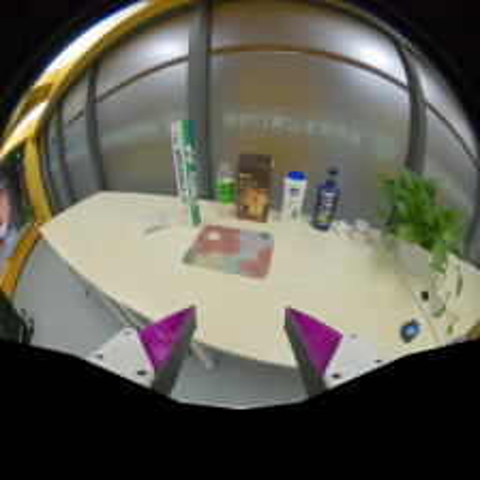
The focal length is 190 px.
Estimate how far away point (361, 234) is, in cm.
58.5
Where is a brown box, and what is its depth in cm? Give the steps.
Position in the image: (256, 187)
Edges: (235, 186), (269, 188)
Apparent size = √((269 - 235)² + (188 - 186)²) = 34 px
True size ≈ 12.0 cm
Depth = focal length · true size / apparent size = 190 · 12.0 / 34 = 67.1 cm
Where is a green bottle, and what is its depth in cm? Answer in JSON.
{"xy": [223, 189], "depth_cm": 66.9}
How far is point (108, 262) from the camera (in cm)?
52.8
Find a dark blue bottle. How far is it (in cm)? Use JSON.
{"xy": [326, 200], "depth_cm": 59.2}
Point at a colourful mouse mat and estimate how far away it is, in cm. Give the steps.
Position in the image: (230, 249)
Edges: (193, 242), (271, 258)
Apparent size = √((271 - 193)² + (258 - 242)²) = 80 px
True size ≈ 25.7 cm
Depth = focal length · true size / apparent size = 190 · 25.7 / 80 = 61.0 cm
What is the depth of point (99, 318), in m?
1.059
